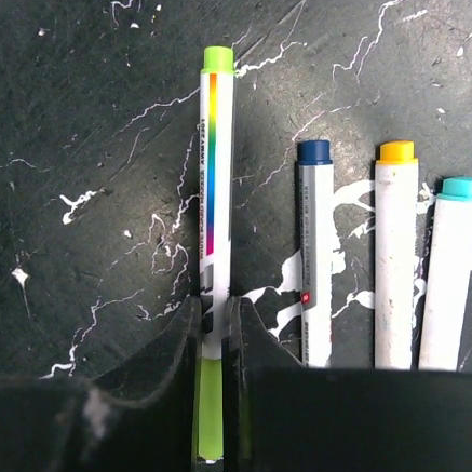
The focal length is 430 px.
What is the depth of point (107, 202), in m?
0.145
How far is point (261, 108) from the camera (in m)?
0.136
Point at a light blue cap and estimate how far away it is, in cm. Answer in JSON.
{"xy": [459, 188], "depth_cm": 13.3}
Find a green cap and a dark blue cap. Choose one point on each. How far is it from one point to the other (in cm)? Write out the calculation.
Green cap: at (219, 61), depth ≈ 12.4 cm
Dark blue cap: at (315, 150), depth ≈ 13.0 cm
Offset across the image ≈ 3.8 cm
Depth offset = 13.0 - 12.4 = 0.6 cm
Total distance = sqrt(offset across the image^2 + depth offset^2) = sqrt(3.8^2 + 0.6^2) = 3.8 cm
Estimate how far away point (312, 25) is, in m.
0.130
